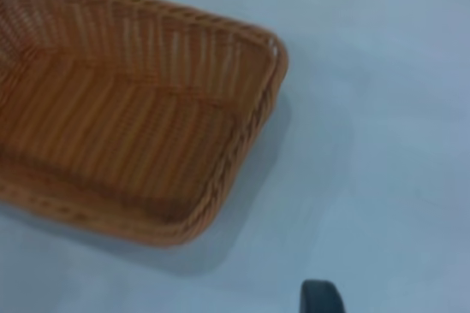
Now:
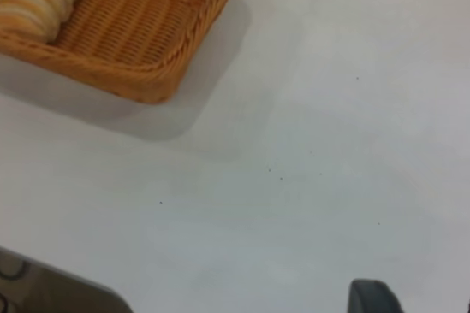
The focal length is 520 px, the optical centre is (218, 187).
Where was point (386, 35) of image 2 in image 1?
[450, 132]
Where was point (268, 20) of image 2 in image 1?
[310, 119]
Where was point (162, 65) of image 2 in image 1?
[187, 227]
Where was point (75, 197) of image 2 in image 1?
out of view
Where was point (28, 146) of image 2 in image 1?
[50, 289]
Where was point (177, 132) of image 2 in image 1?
[211, 267]
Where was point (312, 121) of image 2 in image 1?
[365, 249]
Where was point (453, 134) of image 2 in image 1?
out of view
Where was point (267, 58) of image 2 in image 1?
[310, 168]
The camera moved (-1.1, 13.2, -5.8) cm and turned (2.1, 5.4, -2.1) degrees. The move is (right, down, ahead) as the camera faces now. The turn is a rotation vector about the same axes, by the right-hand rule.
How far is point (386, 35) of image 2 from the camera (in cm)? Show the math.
In image 1: (450, 132)
Lens distortion: small
With the camera's turn undone = (450, 132) rotated by (-2.1, -5.4, 2.1) degrees = (394, 160)
Disparity in y = 160 − 35 = 125 px
Pixels from centre = 160 − 187 = -27 px
Depth = (focal length × move down − pixels from centre × move ahead) ÷ disparity = (520 × 13.2 − (-27) × (-5.8)) ÷ 125 = (6864 − 156.6) ÷ 125 = 6707.4 ÷ 125 = 53.7 cm
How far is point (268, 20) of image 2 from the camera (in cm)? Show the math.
In image 1: (310, 119)
Lens distortion: small
With the camera's turn undone = (310, 119) rotated by (-2.1, -5.4, 2.1) degrees = (262, 141)
Disparity in y = 141 − 20 = 121 px
Pixels from centre = 141 − 187 = -46 px
Depth = (focal length × move down − pixels from centre × move ahead) ÷ disparity = (520 × 13.2 − (-46) × (-5.8)) ÷ 121 = (6864 − 266.8) ÷ 121 = 6597.2 ÷ 121 = 54.5 cm
